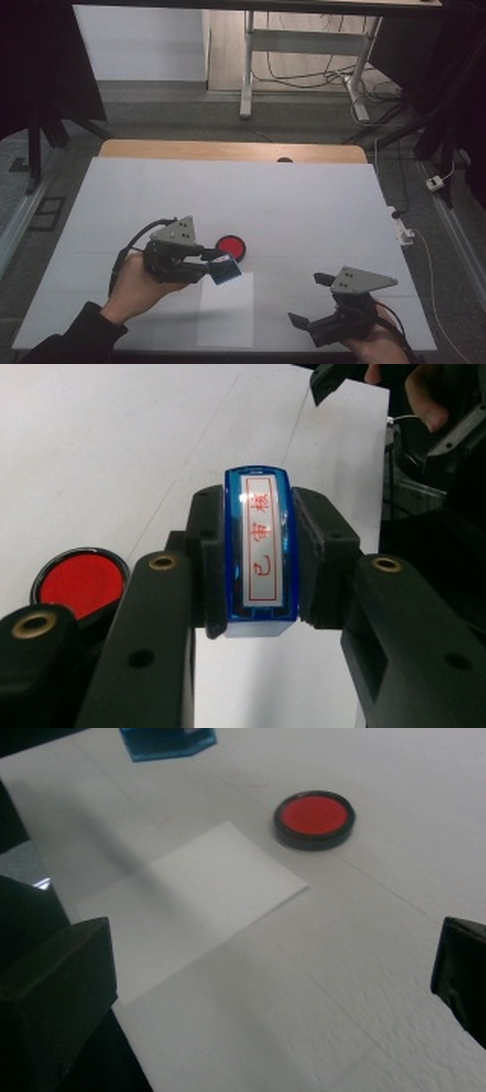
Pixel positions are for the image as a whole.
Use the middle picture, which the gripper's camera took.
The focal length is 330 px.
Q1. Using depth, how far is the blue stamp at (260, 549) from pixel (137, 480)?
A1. approx 25.7 cm

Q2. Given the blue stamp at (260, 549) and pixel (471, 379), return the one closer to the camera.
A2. Going with the blue stamp at (260, 549).

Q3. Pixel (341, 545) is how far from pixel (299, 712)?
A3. I'd say 17.5 cm.

